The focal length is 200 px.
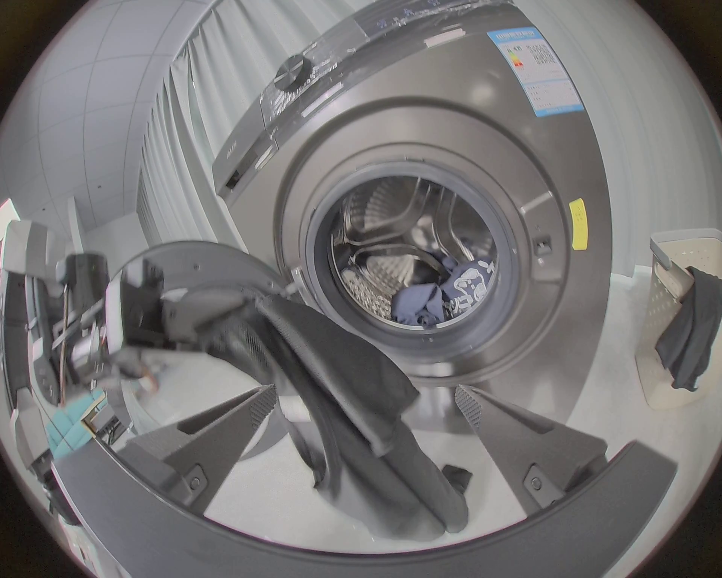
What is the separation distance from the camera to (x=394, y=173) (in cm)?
21.2

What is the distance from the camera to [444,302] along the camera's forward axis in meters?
0.477

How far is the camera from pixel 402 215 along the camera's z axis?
20.01 inches

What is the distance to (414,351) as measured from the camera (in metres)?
0.340

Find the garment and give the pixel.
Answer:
[353,406]

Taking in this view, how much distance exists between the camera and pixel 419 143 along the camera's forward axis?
190 mm

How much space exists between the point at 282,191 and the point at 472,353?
40.7 centimetres

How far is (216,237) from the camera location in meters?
1.088

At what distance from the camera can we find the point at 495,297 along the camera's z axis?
9.60 inches

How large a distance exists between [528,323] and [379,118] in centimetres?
32.9

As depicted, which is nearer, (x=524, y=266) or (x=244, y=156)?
(x=524, y=266)

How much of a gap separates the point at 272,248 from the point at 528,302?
43.9 centimetres

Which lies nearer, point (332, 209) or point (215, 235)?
point (332, 209)

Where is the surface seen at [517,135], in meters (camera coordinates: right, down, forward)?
(0.159, -0.157, 0.134)

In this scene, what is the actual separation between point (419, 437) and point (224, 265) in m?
0.627

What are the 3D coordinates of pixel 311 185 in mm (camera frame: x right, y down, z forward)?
(-79, -156, 273)

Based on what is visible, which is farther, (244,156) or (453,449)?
(453,449)

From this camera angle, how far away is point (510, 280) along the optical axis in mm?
209
